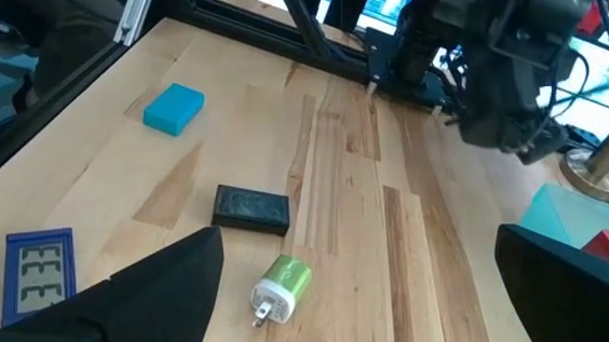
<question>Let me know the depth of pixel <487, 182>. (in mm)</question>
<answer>~509 millimeters</answer>
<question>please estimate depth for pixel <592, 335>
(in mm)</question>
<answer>~71 millimeters</answer>
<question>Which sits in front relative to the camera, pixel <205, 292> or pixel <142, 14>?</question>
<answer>pixel <205, 292></answer>
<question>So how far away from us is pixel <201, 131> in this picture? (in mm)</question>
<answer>~415 millimeters</answer>
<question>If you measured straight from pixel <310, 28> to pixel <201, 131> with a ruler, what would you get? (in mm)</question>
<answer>~251 millimeters</answer>
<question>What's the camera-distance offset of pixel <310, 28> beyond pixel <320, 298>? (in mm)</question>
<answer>~260 millimeters</answer>
